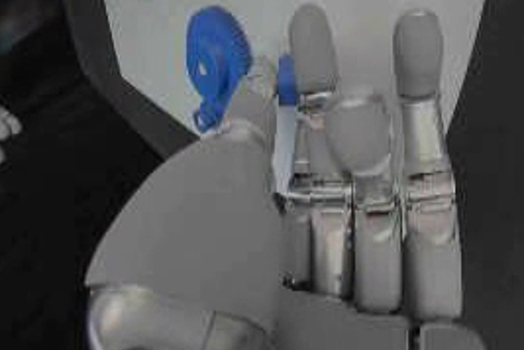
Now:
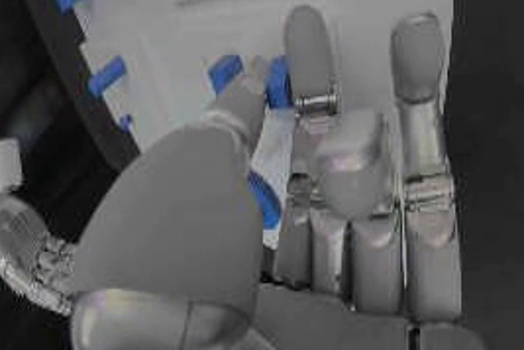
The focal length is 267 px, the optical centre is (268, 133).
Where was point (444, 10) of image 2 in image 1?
out of view
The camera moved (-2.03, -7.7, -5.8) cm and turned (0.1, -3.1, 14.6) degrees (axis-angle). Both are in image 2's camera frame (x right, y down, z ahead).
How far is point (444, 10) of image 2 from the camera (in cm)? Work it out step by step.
Match in image 1: out of view, so can't triangulate
Depth ≈ 9.0 cm
